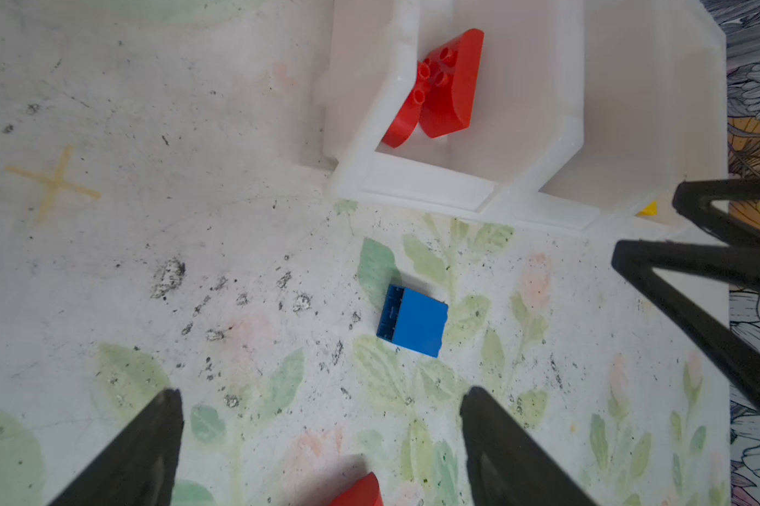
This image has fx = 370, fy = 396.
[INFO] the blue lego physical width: 4.0 cm
